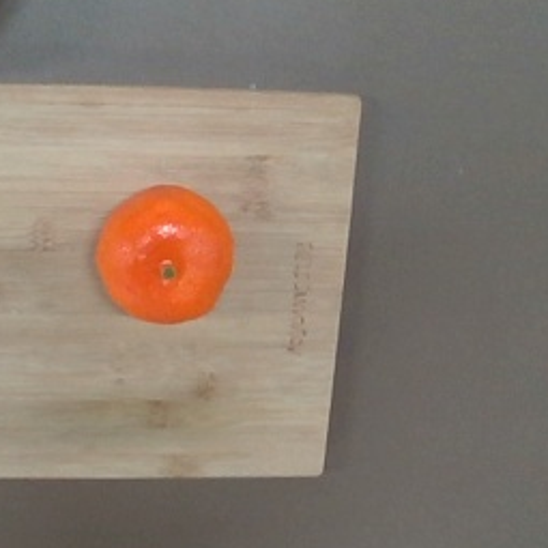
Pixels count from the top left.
Input: Could you tell me how far apart the wooden cutting board at (82, 390) and the orange at (162, 256) really are? Give it in cm. No need to be exact.
Output: ~12 centimeters.
Input: The orange at (162, 256) or the wooden cutting board at (82, 390): which one is farther away from the camera?
Output: The wooden cutting board.
Input: What's the orange at (162, 256)'s width? Give it in cm. No need to be exact.
Output: ~7 centimeters.
